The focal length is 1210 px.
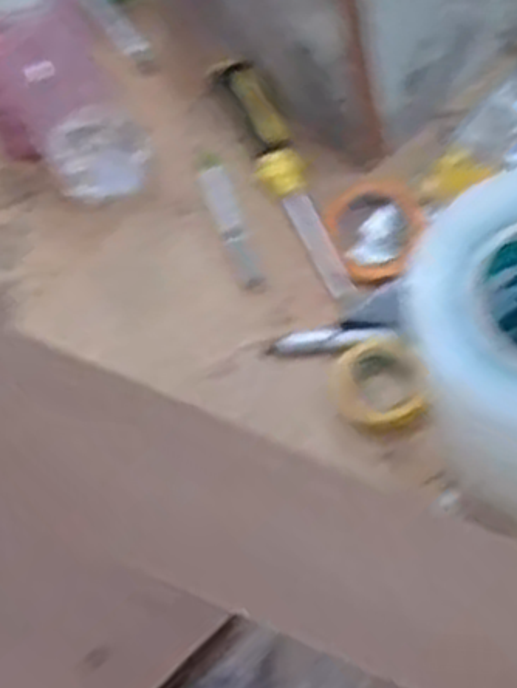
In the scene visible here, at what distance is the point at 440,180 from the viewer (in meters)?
0.80

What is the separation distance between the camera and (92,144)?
82.3cm

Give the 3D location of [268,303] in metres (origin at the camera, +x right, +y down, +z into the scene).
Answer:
(0.007, -0.027, 0.783)

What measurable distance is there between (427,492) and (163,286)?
0.733ft

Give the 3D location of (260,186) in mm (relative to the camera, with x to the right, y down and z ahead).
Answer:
(2, -108, 818)

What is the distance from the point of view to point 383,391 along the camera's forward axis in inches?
28.86

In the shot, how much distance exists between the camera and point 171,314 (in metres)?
0.80

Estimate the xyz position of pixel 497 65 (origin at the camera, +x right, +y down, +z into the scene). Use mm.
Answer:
(170, -198, 837)

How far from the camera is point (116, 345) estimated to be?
79.5cm

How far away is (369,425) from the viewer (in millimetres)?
733

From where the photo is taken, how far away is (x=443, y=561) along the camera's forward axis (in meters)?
0.43

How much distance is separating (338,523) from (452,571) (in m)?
0.04

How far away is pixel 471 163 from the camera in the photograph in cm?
79.4

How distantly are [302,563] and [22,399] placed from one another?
0.12 metres

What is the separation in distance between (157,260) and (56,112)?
12.2 centimetres

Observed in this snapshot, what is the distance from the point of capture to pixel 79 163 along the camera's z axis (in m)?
0.83
